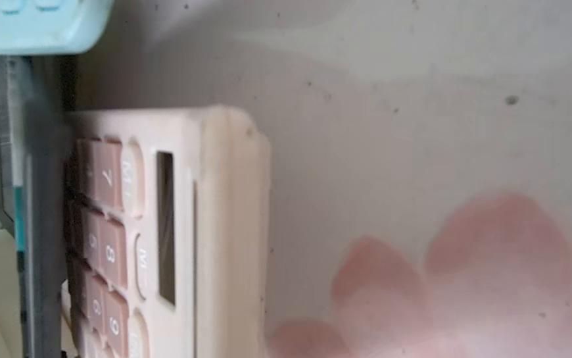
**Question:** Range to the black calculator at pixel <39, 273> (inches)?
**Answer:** It's about 5.4 in away.

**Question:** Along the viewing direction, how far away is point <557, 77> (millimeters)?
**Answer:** It's roughly 106 mm from the lens.

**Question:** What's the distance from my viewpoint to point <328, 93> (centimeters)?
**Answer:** 13.5 cm or so.

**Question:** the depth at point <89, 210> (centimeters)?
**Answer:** Estimated at 13.4 cm.

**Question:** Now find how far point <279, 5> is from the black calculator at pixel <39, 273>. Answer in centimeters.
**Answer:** Estimated: 11.1 cm.

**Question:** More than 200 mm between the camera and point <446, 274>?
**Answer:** no

